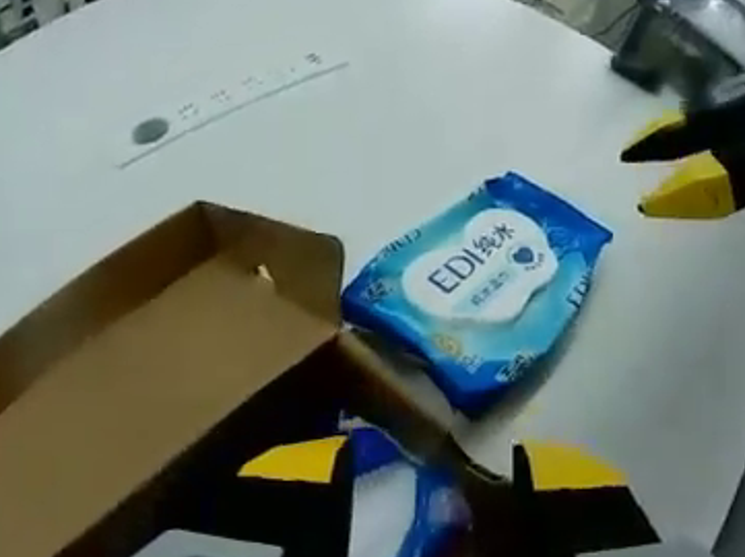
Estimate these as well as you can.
In this photo, with respect to the cardboard box located at x=197, y=353, does the blue wipes pack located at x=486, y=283 appear left or right? right
Does the blue wipes pack exceed the width that fits between gripper fingers opened to 30cm? no
